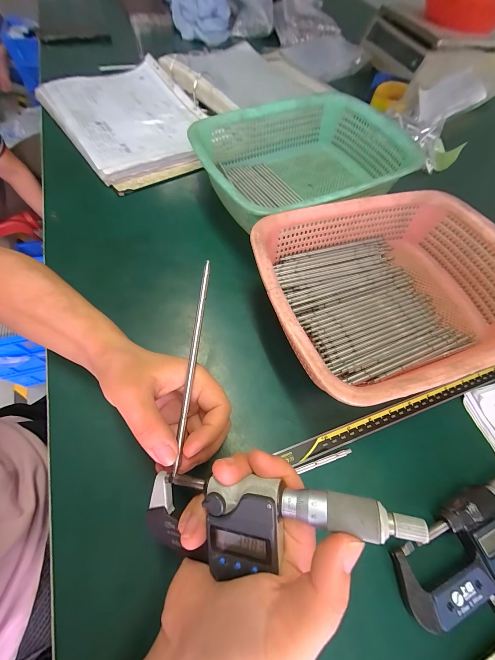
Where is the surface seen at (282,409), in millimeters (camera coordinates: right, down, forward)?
(36, 81, 259)

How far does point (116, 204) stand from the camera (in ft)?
1.229

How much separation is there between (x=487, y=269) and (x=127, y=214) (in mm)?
483

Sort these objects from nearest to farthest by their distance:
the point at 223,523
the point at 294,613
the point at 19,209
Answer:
the point at 294,613 → the point at 223,523 → the point at 19,209

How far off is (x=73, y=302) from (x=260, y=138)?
1.290 feet

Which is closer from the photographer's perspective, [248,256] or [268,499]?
[268,499]

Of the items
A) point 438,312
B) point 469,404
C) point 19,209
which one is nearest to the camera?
point 469,404

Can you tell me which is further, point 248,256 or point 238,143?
point 238,143

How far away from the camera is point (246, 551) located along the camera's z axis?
14.0 centimetres

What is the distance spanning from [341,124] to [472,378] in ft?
1.442

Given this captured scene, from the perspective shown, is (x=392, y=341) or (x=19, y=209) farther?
(x=19, y=209)

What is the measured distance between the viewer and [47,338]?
224 millimetres

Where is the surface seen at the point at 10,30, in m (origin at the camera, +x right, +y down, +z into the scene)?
(-0.976, -1.236, 1.041)

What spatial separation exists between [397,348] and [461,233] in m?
0.186

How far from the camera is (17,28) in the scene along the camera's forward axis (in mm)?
1054

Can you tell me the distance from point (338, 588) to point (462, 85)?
77.8 cm

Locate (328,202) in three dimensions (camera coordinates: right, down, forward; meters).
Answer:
(0.097, -0.153, 0.303)

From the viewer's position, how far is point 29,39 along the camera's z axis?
41.01 inches

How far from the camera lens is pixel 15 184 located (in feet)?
2.791

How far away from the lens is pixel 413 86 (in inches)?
19.54

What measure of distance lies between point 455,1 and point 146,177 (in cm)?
83.3

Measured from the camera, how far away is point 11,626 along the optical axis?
232 mm

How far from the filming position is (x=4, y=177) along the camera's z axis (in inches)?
32.38
